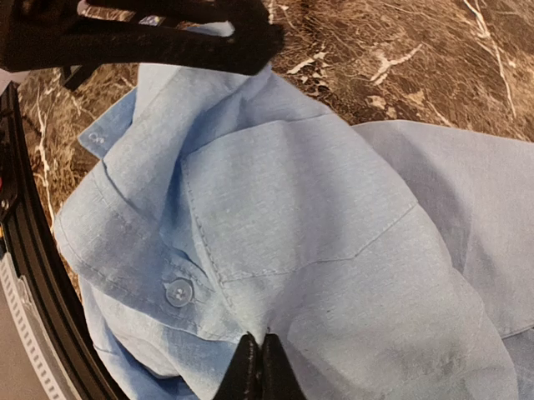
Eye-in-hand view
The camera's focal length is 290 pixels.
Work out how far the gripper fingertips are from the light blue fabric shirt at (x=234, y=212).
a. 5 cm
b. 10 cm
a.

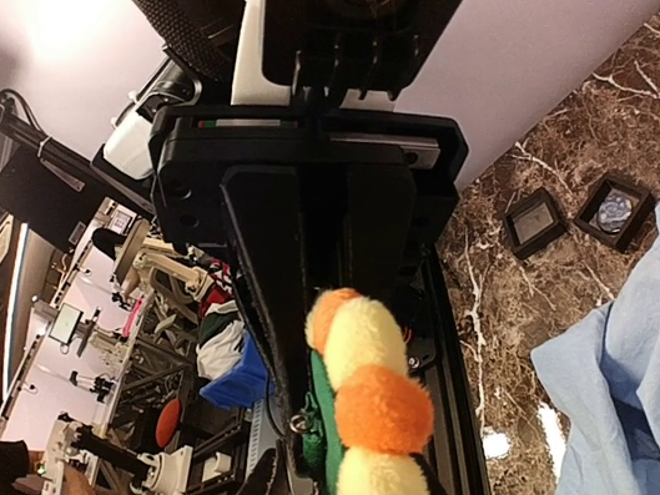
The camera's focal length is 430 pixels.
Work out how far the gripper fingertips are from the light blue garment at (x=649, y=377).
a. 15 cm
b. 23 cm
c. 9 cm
b.

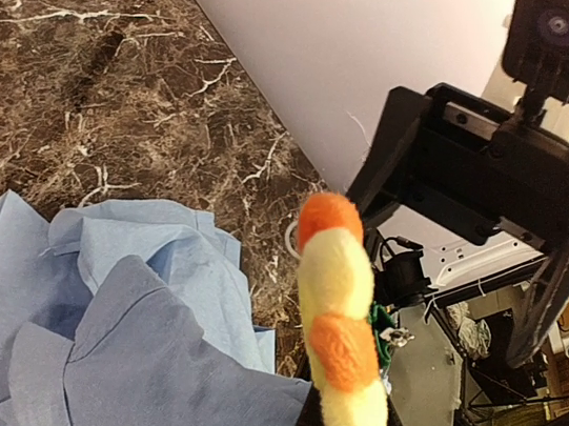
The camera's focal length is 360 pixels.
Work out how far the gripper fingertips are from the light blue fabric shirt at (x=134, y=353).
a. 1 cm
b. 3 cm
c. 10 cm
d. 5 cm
c.

